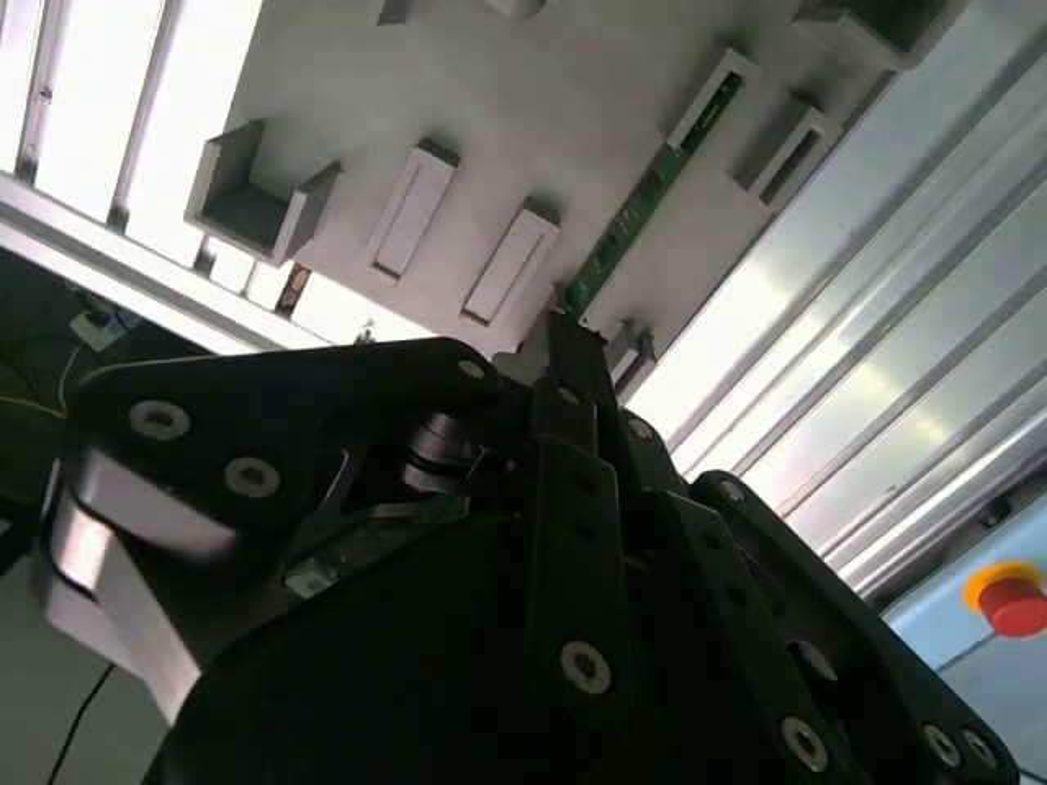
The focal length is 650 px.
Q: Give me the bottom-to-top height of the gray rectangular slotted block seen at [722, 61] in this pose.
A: I'd say 2.7 centimetres.
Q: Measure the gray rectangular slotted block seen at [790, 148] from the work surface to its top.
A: It's 2.9 centimetres tall.
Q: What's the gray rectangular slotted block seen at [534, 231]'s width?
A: My estimate is 1.9 centimetres.
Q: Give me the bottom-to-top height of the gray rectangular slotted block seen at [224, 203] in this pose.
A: I'd say 3.7 centimetres.
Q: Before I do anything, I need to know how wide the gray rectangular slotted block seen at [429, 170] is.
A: Just about 1.8 centimetres.
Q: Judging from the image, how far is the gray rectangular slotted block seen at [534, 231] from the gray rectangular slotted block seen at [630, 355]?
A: It comes to 6.6 centimetres.
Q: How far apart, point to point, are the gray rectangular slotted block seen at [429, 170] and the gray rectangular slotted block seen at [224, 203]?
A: I get 8.0 centimetres.
